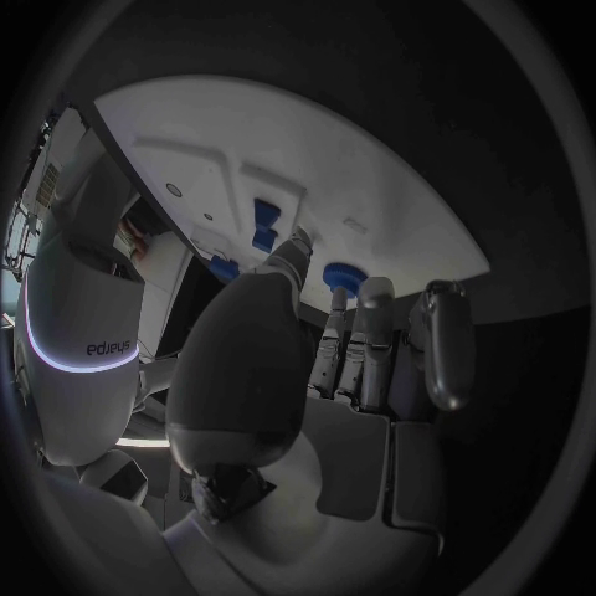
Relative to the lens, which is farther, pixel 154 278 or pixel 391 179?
pixel 154 278

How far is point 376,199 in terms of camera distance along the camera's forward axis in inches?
3.77

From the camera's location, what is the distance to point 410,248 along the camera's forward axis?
0.119 metres

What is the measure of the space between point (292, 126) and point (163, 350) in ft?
6.486

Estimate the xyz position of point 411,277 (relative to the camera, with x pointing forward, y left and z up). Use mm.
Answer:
(150, -114, 17)

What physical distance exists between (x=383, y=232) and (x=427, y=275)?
0.210ft

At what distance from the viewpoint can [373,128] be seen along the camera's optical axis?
6.3cm

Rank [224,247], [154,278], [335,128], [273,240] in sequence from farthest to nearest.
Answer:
1. [154,278]
2. [224,247]
3. [273,240]
4. [335,128]

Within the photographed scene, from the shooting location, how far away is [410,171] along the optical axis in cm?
7.1

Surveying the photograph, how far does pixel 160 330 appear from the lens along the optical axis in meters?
1.347

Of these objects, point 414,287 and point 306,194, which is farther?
point 414,287

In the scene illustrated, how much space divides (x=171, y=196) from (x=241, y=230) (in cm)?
9.8

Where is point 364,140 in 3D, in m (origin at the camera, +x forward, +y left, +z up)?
(0.068, -0.033, 0.065)

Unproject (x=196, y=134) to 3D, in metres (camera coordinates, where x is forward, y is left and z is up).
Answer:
(0.086, 0.076, 0.096)

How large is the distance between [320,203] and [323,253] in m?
0.068

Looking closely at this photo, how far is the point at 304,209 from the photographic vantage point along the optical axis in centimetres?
13.2

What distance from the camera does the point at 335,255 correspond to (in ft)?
0.578

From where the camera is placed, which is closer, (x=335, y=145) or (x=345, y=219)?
(x=335, y=145)

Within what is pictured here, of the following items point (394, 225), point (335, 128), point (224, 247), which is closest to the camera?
point (335, 128)

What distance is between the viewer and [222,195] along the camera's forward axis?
13.3 centimetres

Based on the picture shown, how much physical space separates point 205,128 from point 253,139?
38 mm

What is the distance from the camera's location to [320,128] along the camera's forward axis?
0.070 m

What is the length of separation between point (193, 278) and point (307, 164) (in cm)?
183.0
